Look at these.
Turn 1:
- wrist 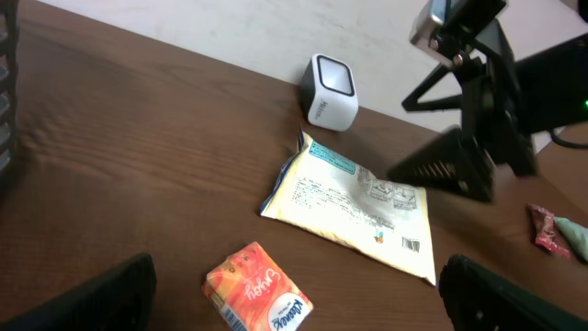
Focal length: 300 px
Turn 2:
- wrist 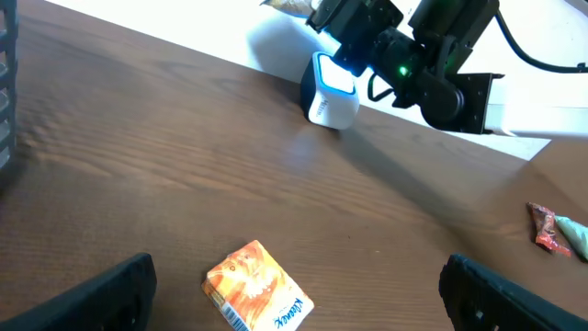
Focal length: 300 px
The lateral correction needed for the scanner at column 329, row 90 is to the right.
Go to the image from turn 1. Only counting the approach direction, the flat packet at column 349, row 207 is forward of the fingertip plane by 22.7cm.
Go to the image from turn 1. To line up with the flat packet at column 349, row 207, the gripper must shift right.
